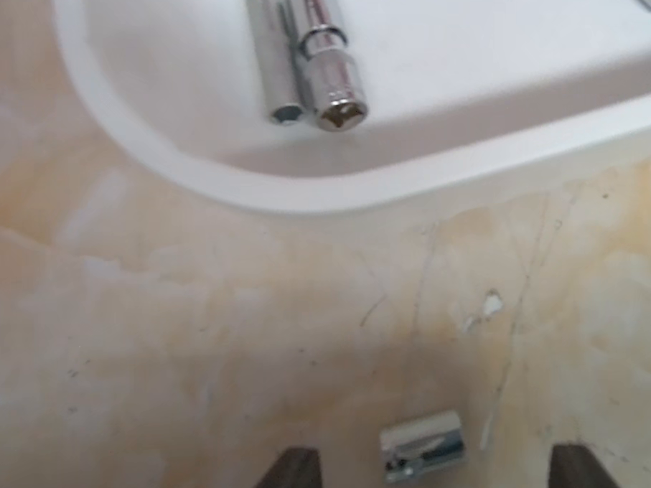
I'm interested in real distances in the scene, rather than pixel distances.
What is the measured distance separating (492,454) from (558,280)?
50mm

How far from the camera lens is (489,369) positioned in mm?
134

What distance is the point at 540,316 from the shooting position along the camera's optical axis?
0.445 ft

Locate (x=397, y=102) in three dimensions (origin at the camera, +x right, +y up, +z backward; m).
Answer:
(0.025, 0.044, -0.157)

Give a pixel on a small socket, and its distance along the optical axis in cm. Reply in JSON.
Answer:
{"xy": [422, 446], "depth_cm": 12.3}

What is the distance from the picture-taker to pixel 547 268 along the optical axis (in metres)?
0.14

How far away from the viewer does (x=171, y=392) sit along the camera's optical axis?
0.480 feet

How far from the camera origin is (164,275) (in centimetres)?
15.5

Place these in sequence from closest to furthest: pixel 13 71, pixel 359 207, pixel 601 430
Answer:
1. pixel 359 207
2. pixel 601 430
3. pixel 13 71

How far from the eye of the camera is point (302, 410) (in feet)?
0.46

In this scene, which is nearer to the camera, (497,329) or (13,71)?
(497,329)

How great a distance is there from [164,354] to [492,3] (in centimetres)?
15.1

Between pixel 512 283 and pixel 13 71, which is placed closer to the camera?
pixel 512 283

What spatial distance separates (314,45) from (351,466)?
11.5 centimetres

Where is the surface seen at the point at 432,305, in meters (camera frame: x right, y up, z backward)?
(0.032, -0.017, -0.141)

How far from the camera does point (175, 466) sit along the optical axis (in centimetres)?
14.1

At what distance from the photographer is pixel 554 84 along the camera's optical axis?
15.2 centimetres

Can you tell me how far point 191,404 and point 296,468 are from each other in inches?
2.40
